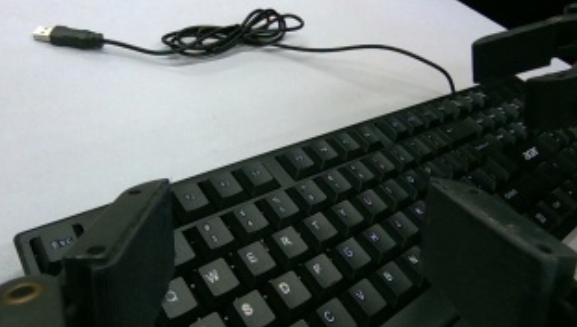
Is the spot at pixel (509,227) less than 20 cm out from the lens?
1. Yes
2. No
1
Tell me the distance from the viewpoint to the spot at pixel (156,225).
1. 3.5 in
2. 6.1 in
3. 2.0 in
1
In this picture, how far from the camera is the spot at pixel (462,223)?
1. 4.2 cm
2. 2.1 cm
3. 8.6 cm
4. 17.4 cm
3
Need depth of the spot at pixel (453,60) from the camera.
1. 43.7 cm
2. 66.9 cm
1
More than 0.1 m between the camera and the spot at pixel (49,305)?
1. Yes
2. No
2
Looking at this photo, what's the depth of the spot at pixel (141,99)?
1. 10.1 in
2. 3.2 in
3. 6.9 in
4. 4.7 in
1
